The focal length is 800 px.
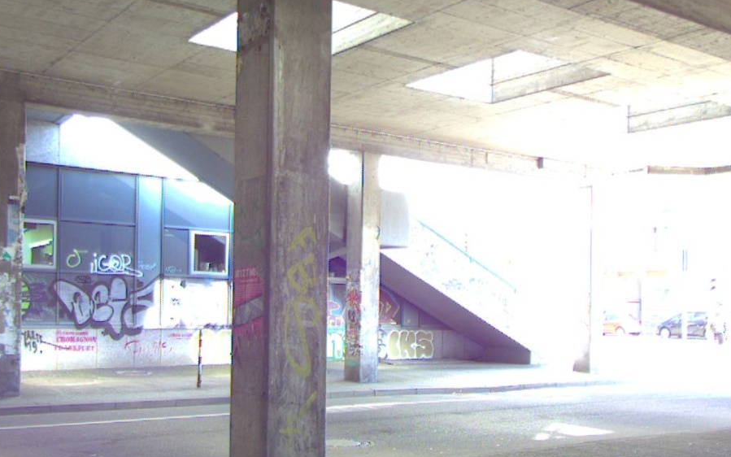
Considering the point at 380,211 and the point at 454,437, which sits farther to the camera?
the point at 380,211

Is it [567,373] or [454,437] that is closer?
[454,437]

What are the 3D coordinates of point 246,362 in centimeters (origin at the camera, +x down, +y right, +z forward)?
(84, -79, 518)

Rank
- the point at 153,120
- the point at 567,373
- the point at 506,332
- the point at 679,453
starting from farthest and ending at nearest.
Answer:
the point at 506,332, the point at 567,373, the point at 153,120, the point at 679,453

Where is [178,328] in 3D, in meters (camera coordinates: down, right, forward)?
(2.12, -4.19, 17.45)

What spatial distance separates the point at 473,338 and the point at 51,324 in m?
12.0

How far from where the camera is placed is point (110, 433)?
28.0ft

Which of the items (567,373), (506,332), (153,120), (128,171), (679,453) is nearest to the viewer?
(679,453)

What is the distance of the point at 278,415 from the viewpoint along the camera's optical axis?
5185mm

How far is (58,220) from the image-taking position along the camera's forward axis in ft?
52.2

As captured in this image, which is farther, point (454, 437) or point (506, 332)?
point (506, 332)

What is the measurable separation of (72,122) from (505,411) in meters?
10.4

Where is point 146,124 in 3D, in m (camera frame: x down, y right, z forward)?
(-1.89, -4.13, 14.89)

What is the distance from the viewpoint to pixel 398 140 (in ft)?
55.3

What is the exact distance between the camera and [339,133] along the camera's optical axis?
15.9 metres

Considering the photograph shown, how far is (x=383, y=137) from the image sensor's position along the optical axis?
54.5ft

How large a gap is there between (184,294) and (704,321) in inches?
805

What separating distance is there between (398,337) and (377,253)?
3220mm

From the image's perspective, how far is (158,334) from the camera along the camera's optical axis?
1711 cm

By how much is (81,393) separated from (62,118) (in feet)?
21.5

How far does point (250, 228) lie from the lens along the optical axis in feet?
17.2

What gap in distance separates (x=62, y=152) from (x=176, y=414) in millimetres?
7781

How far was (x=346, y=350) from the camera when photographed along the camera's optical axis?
16.0 m
